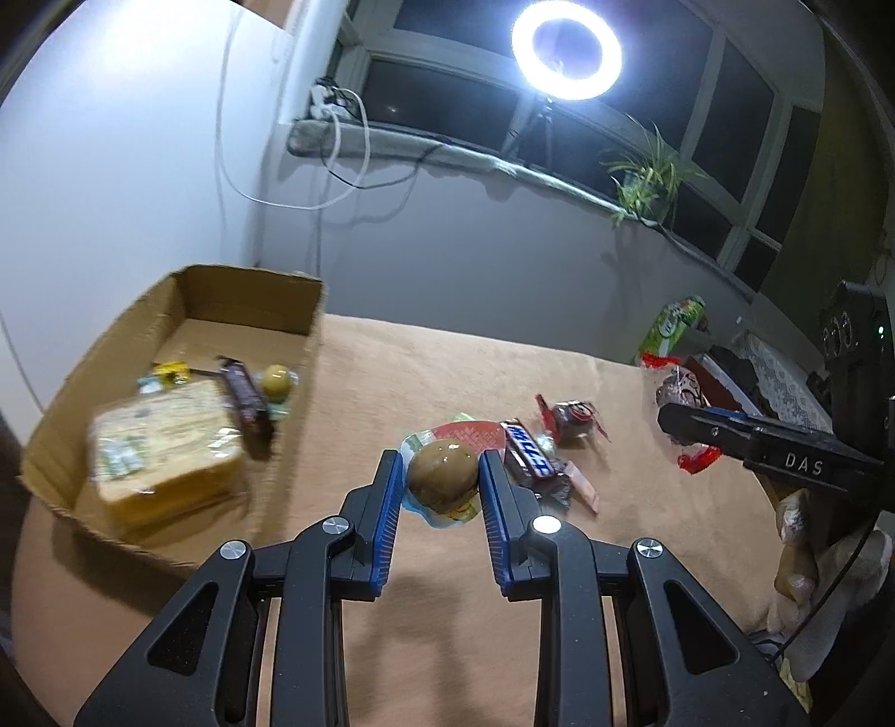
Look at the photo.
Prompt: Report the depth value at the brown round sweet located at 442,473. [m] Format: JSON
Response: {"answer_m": 0.112}

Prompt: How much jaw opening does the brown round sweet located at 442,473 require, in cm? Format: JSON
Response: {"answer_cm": 2.5}

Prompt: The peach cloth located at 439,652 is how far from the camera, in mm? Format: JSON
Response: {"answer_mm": 144}

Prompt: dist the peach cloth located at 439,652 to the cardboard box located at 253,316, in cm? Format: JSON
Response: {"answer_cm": 32.1}

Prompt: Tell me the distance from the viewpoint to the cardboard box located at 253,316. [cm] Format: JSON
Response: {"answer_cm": 30.1}

